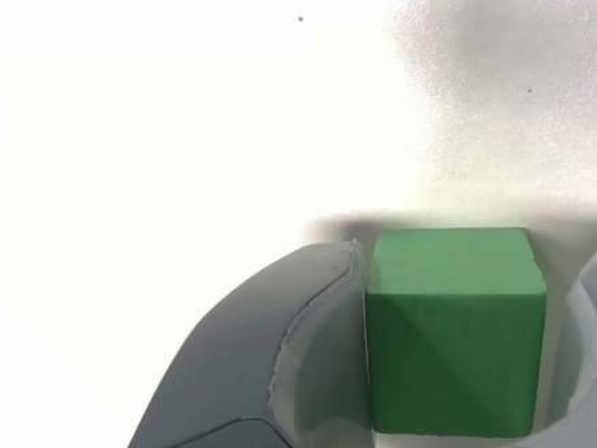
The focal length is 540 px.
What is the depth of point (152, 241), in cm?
16.2
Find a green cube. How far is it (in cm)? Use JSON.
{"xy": [456, 296], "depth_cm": 11.3}
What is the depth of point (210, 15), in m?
0.131
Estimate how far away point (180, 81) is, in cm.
13.9
